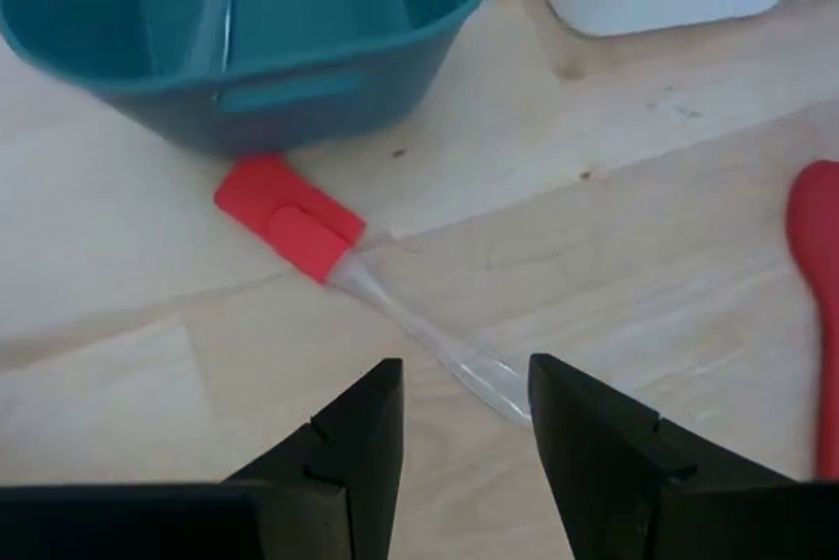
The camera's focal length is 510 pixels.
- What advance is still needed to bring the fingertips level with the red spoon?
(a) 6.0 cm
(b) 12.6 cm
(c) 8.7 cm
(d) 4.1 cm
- b
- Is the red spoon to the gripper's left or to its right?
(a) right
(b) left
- a
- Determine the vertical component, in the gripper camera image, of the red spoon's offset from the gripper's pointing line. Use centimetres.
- up 0.8 cm
